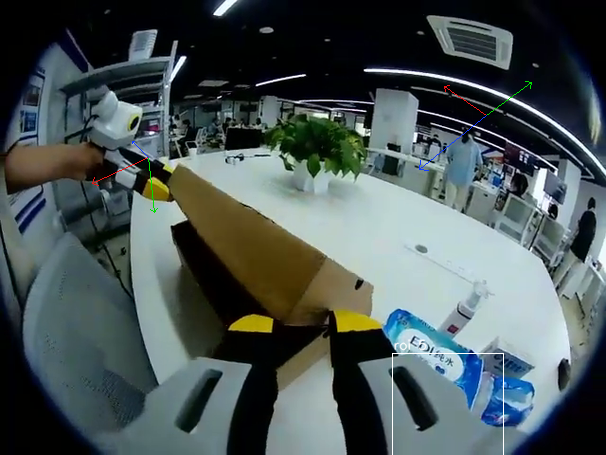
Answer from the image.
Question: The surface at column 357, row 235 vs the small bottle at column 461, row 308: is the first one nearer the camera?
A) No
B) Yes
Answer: A) No

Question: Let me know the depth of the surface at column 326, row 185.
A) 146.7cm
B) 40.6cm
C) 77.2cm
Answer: C) 77.2cm

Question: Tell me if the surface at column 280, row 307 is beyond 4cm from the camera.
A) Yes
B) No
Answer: A) Yes

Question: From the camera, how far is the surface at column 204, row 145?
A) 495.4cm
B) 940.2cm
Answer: A) 495.4cm

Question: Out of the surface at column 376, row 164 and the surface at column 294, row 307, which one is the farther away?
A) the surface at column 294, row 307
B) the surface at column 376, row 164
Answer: B) the surface at column 376, row 164

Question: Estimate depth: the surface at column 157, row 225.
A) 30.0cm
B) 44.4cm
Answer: B) 44.4cm

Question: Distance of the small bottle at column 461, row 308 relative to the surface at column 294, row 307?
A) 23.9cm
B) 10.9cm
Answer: A) 23.9cm

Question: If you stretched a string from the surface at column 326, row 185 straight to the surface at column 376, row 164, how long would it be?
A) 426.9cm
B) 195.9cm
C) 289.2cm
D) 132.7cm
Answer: A) 426.9cm

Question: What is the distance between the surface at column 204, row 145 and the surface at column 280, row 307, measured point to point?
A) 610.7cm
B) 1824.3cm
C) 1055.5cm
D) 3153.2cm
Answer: A) 610.7cm

